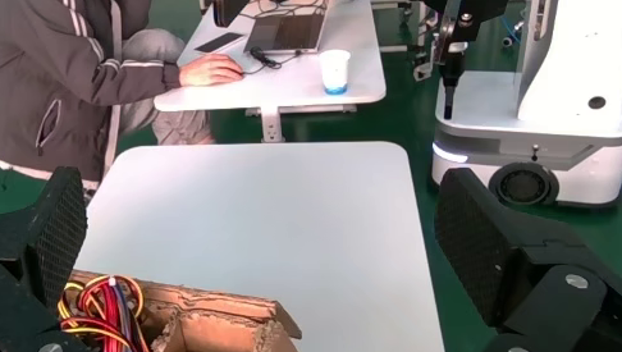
Q: Checking: how far is the surface at x=309, y=5 from the surface at x=325, y=28?
A: 0.2 m
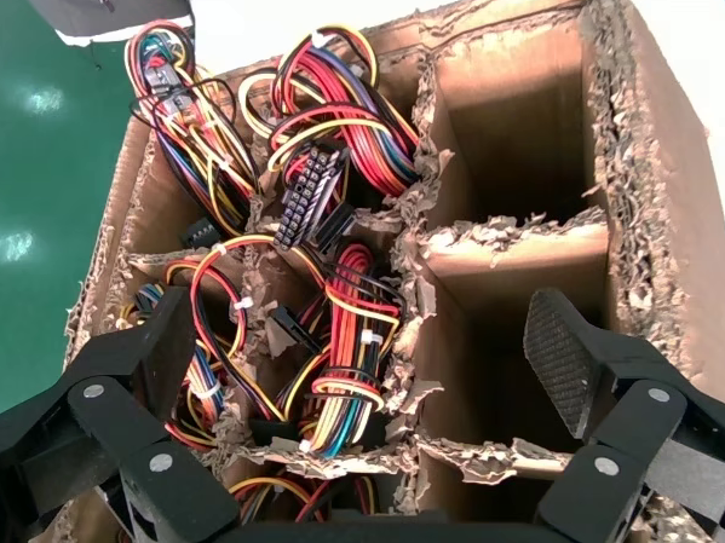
Q: Checking: how far is the surface at x=580, y=330 from the surface at x=602, y=255?
A: 0.1 m
